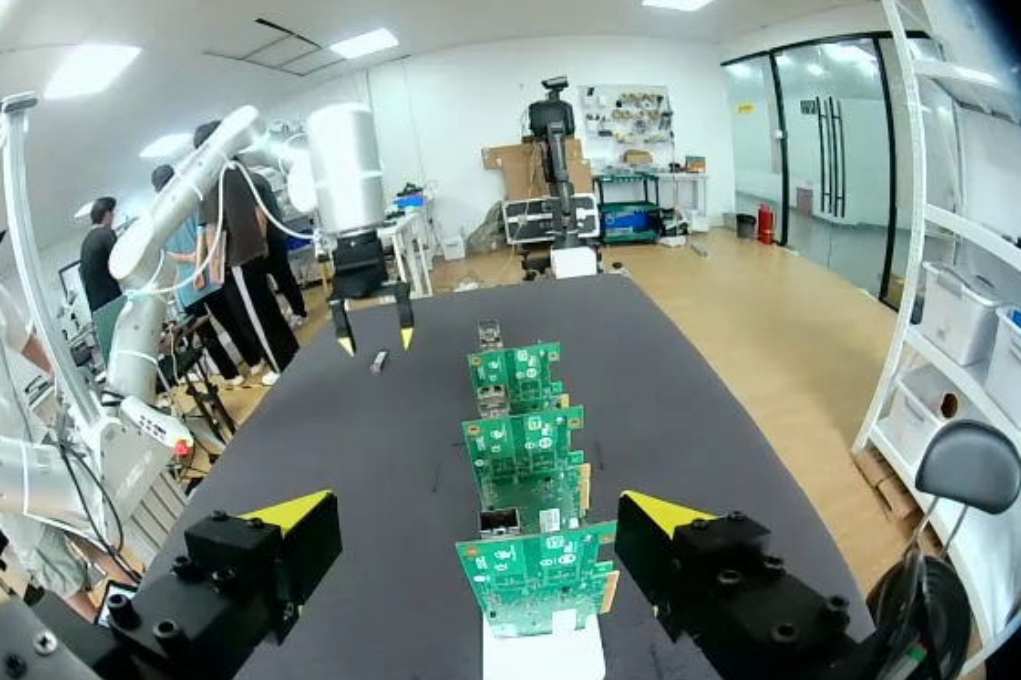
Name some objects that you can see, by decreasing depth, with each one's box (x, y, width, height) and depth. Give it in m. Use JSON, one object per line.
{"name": "blue storage bin", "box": [605, 211, 44, 19], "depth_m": 3.526}
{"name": "white pegboard", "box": [574, 84, 101, 84], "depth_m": 3.326}
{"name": "red fire extinguisher", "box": [757, 204, 18, 40], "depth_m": 3.178}
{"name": "cardboard box", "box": [483, 139, 111, 62], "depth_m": 3.168}
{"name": "green circuit board", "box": [469, 343, 94, 73], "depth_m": 0.278}
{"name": "green circuit board", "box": [463, 407, 120, 91], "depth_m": 0.211}
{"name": "green circuit board", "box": [458, 521, 160, 115], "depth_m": 0.154}

